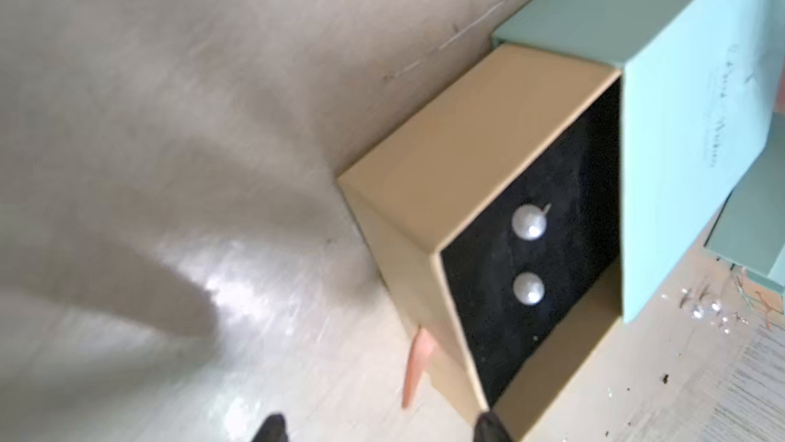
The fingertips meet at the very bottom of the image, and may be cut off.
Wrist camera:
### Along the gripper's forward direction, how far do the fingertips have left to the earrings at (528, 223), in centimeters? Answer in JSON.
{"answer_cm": 3.7}

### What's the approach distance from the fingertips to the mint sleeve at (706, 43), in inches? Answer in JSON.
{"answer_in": 2.1}

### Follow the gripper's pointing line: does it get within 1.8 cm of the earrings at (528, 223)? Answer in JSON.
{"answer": false}

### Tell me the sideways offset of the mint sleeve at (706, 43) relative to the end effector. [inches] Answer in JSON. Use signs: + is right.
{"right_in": 3.1}

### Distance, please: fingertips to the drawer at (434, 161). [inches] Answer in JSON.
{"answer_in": 2.0}

